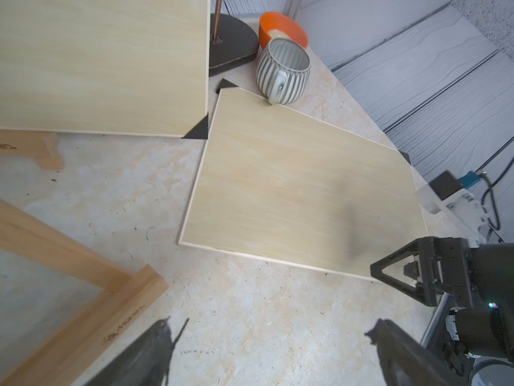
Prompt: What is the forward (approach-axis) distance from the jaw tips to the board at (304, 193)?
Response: about 27.3 centimetres

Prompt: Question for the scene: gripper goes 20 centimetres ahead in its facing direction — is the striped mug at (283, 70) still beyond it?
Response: yes

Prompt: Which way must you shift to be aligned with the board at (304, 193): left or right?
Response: right

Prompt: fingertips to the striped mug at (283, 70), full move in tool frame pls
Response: right 2.6 centimetres, up 11.2 centimetres and forward 35.9 centimetres

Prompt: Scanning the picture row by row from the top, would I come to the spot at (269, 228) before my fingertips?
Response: yes

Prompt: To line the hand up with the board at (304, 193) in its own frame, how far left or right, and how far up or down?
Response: right 6.2 centimetres and down 6.3 centimetres

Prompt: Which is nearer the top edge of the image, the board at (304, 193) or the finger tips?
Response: the board at (304, 193)

